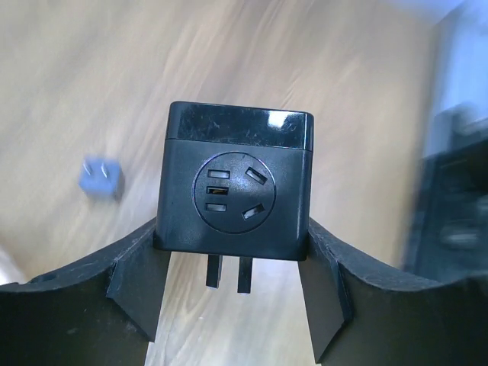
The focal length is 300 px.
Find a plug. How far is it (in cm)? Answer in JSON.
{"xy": [236, 174], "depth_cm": 11.3}
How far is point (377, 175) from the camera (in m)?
0.361
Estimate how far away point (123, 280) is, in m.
0.087
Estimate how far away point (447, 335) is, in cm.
4.3
